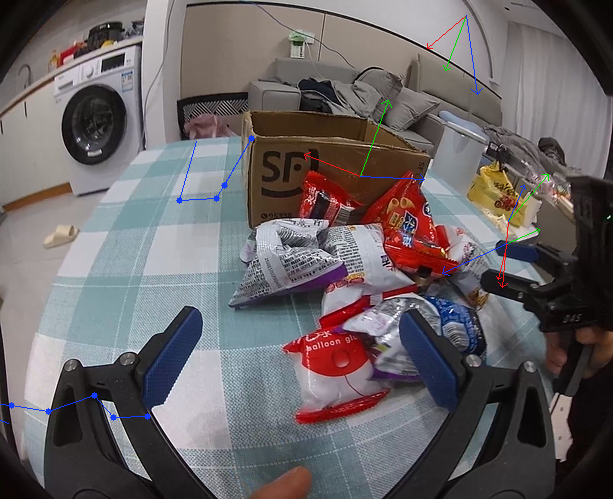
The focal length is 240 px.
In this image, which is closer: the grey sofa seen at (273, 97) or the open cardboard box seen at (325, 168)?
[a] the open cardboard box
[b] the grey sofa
a

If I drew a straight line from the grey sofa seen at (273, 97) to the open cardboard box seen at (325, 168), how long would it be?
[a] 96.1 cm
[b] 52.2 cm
a

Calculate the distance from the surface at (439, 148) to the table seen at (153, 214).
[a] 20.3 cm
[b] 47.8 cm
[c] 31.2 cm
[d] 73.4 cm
d

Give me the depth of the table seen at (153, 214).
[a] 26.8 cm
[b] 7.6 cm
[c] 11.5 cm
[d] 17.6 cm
a

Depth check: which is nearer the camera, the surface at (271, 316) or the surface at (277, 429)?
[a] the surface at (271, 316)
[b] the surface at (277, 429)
b

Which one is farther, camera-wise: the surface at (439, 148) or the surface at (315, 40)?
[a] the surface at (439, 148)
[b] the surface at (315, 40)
b

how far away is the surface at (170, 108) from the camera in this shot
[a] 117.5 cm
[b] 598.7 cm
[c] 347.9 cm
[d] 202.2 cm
a

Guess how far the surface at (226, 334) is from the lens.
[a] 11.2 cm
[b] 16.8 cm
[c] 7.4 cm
b

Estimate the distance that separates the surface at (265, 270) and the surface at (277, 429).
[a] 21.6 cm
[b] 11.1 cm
b

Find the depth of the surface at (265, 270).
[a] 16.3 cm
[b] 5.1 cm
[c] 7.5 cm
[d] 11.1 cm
a

